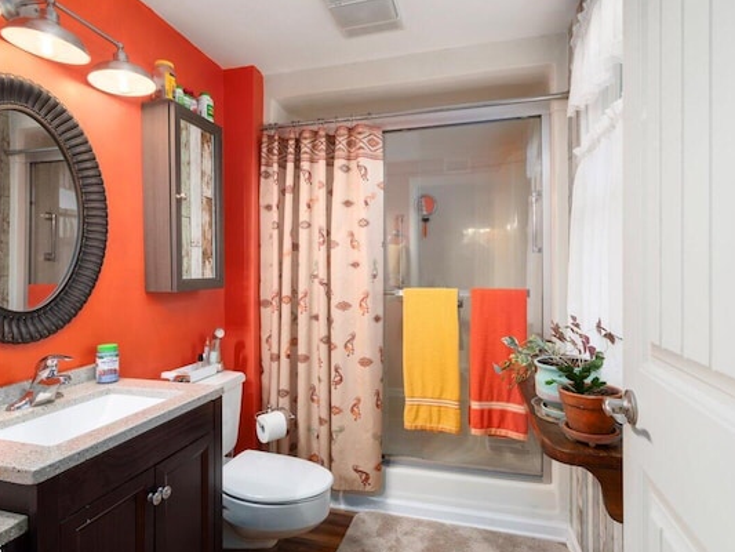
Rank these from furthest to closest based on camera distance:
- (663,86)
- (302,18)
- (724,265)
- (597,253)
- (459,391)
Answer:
(459,391)
(302,18)
(597,253)
(663,86)
(724,265)

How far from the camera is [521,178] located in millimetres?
2341

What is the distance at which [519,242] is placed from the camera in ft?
7.67

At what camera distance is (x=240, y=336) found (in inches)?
94.6

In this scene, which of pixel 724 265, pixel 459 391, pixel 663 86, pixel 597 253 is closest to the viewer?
pixel 724 265

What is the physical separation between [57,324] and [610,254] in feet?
6.31

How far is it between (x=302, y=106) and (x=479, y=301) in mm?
1611

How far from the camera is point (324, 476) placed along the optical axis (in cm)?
180

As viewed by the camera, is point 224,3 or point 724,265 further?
point 224,3

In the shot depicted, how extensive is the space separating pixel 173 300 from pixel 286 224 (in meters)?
0.76

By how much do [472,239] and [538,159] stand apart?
523 mm

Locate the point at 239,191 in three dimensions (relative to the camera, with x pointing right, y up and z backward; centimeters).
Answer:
(-74, 49, -240)

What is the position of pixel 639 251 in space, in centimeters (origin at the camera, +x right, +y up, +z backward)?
(52, 5, -85)

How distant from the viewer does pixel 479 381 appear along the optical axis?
7.37 ft

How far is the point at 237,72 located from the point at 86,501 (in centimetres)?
223

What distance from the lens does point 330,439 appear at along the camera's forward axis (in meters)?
2.35

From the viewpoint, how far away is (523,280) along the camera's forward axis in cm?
232

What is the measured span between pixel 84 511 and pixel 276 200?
1769 millimetres

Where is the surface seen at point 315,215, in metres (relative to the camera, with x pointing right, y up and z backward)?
(-0.30, 0.34, -2.38)

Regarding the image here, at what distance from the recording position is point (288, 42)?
2.16 metres

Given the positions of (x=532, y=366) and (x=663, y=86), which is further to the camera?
(x=532, y=366)

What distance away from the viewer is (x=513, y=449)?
2397mm

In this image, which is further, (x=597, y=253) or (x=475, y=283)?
(x=475, y=283)
